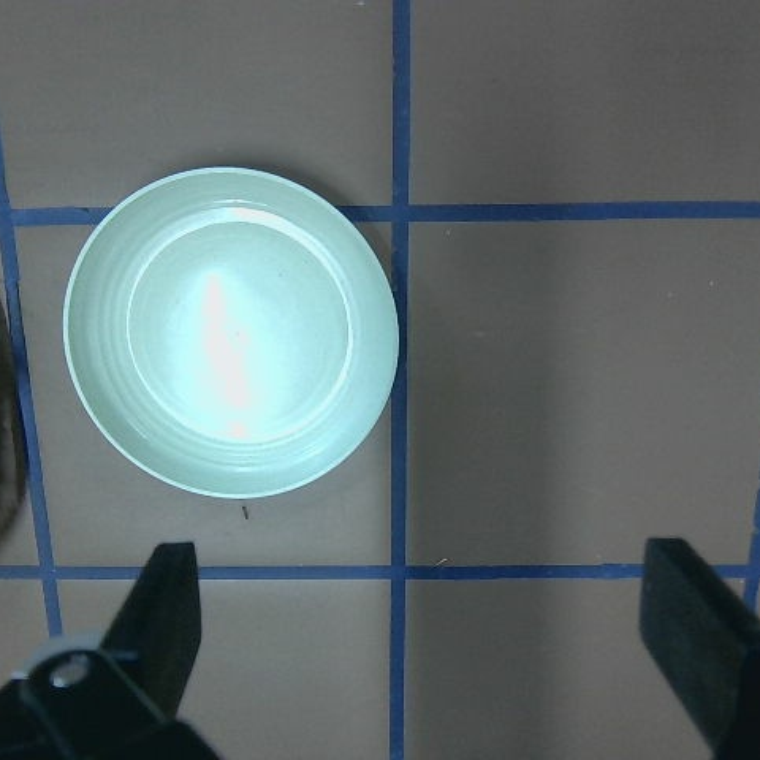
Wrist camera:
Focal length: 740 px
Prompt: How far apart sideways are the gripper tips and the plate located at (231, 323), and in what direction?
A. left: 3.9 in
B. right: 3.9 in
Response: A

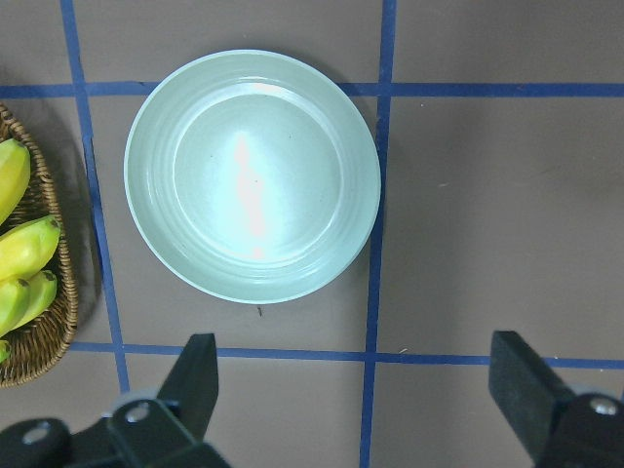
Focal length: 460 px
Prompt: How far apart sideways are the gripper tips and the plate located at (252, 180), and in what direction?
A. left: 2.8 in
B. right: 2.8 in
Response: A

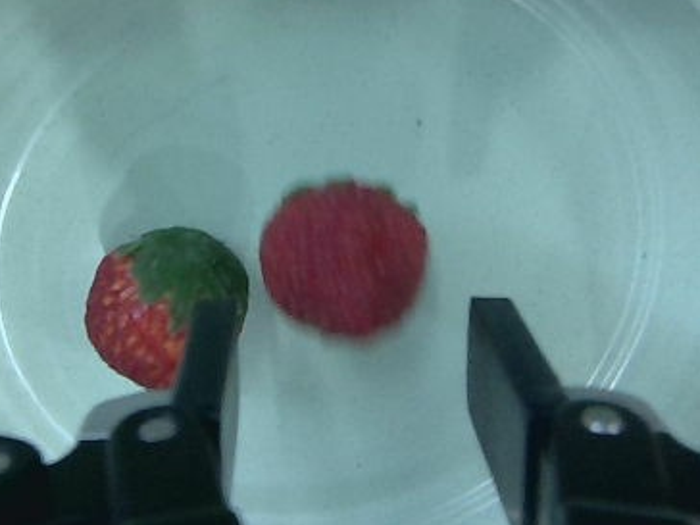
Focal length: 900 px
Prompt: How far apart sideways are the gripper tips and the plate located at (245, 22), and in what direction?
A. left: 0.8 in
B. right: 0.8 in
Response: A

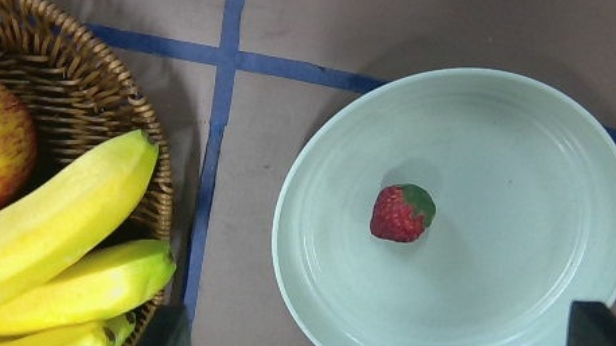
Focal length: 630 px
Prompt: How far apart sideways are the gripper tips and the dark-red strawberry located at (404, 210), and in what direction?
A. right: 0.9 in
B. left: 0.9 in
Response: A

